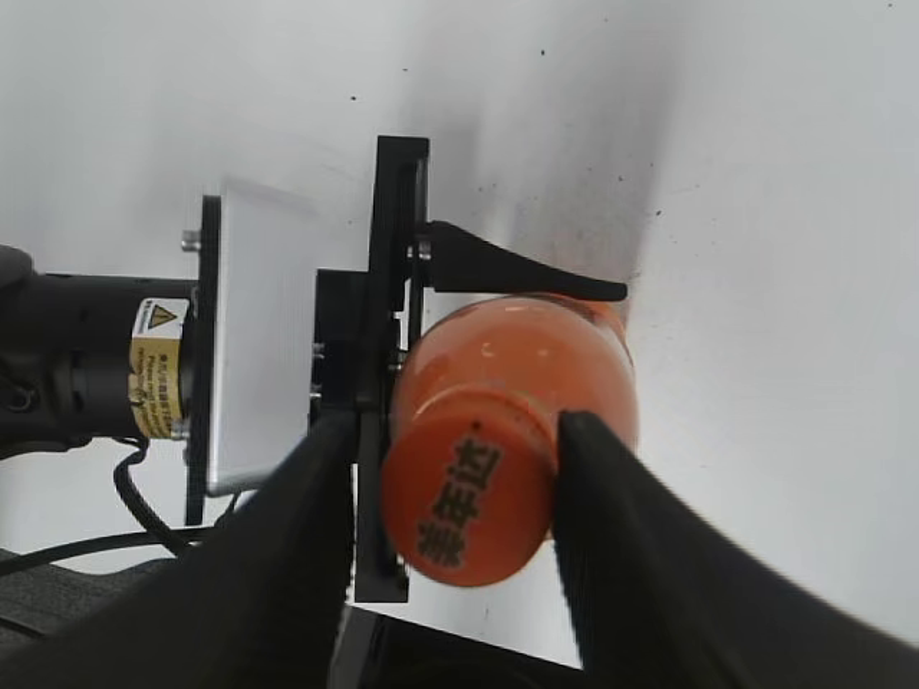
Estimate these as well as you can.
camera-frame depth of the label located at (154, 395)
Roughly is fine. About 9 in
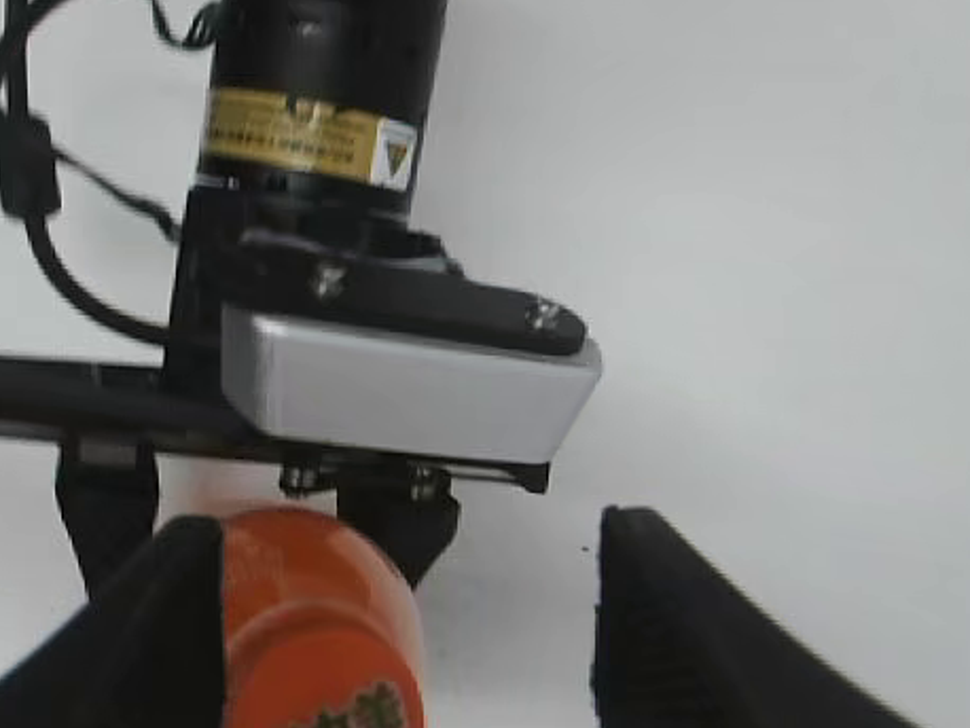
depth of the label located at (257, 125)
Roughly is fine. About 9 in
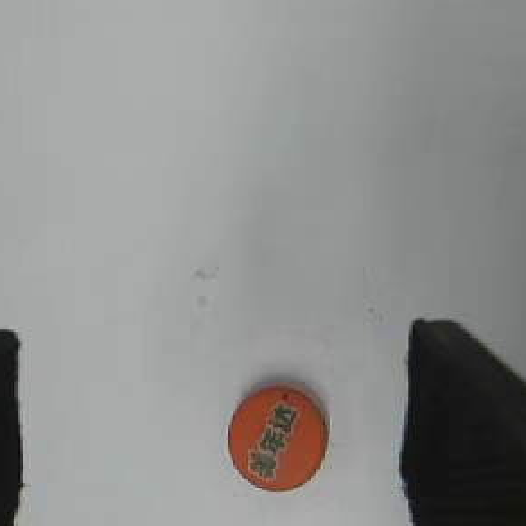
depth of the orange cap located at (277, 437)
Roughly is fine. About 10 in
